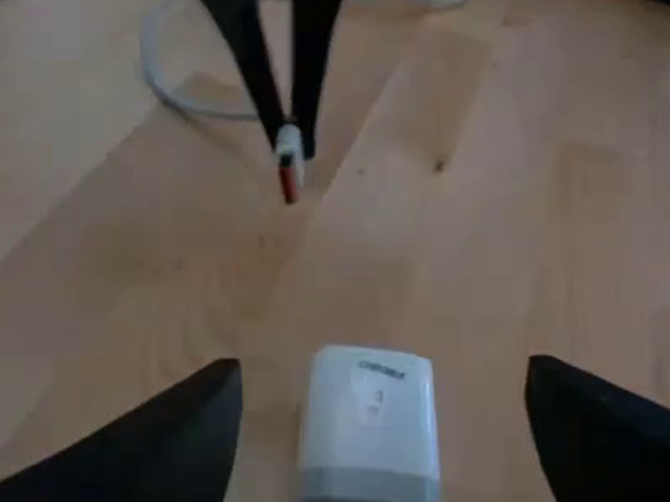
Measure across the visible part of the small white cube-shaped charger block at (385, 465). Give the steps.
Actual size ≈ 2.9 cm
Endpoints: (300, 465), (439, 465)
Size in the image = 439 - 300 = 139 px
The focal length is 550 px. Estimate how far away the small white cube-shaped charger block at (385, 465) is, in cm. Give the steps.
Distance = focal length · actual size / size in the image = 550 · 2.9 / 139 = 11.5 cm
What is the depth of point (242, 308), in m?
0.17
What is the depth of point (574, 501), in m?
0.09
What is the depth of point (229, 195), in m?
0.20
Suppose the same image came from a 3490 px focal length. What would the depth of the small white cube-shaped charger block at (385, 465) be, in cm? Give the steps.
Distance = focal length · actual size / size in the image = 3490 · 2.9 / 139 = 72.8 cm
